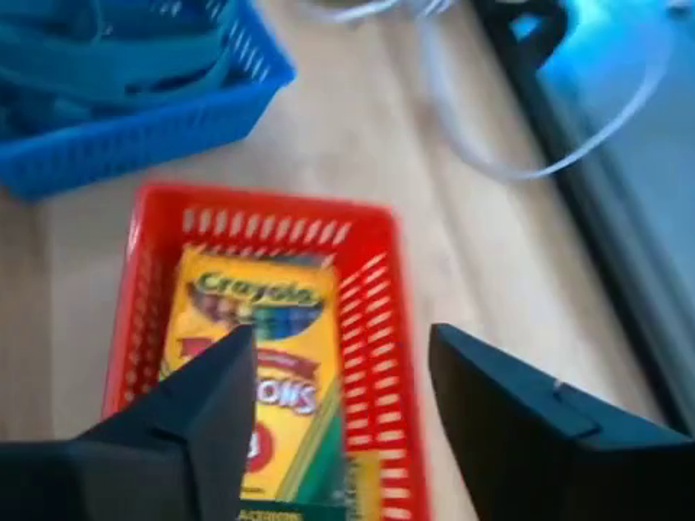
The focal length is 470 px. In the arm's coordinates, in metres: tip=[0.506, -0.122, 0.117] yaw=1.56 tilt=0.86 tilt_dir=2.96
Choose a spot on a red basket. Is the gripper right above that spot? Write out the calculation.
Red basket: at (378, 362)
Spot straight below the gripper: (293, 404)
Gap right in the picture ≈ 0.039 m
Gap up in the picture ≈ 0.021 m
Picture right, in the arm's axes = (cos(yaw), sin(yaw)) = (cos(1.56), sin(1.56)) = (0.011, 1.000)
Picture up, in the arm's axes = (-sin(yaw), cos(yaw)) = (-1.000, 0.011)
Move = gap right * picture right + gap up * picture up = 0.039 * (0.011, 1.000) + 0.021 * (-1.000, 0.011) = (-0.021, 0.039) m
Goal = tip + move = (0.506, -0.122) + (-0.021, 0.039) = (0.485, -0.083) m
Distance to move = sqrt((-0.021)^2 + 0.039^2) = 0.044 m
Lined up (within 0.02 m)? 0.044 >= 0.02, so no
